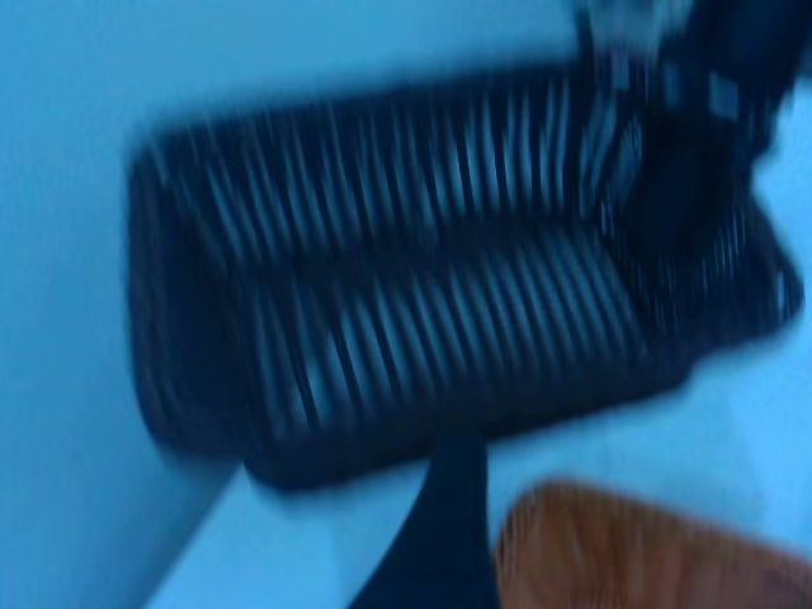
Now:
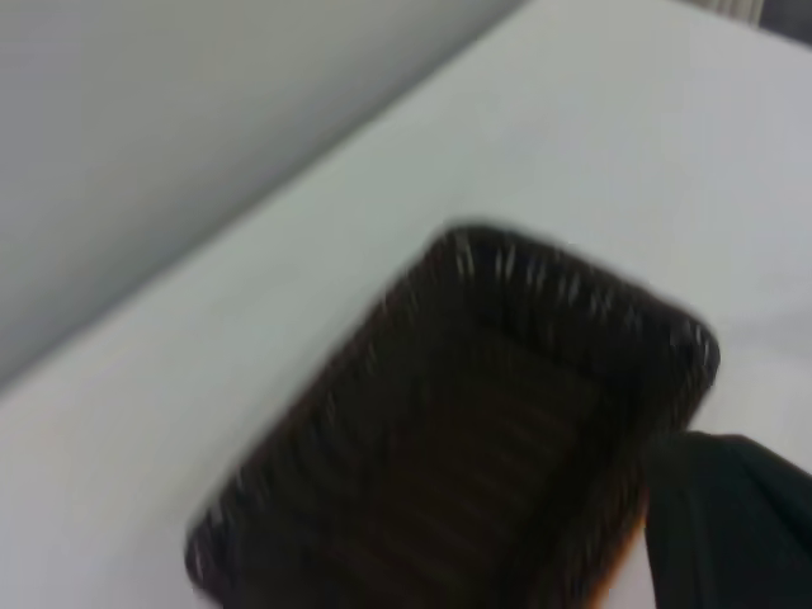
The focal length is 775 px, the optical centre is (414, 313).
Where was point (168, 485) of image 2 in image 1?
out of view
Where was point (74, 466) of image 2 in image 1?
out of view
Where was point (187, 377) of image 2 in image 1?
out of view
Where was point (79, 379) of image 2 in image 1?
out of view
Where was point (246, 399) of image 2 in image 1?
out of view
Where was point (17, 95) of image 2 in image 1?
out of view
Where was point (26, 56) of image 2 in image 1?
out of view
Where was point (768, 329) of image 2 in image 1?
out of view
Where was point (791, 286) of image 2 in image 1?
out of view
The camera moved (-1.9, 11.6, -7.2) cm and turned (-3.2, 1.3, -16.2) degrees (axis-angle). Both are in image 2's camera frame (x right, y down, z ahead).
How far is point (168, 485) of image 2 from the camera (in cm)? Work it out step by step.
In image 1: out of view, so can't triangulate
Estimated depth ≈ 59.4 cm
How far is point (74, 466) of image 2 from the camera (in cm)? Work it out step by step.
In image 1: out of view, so can't triangulate
Estimated depth ≈ 61.2 cm
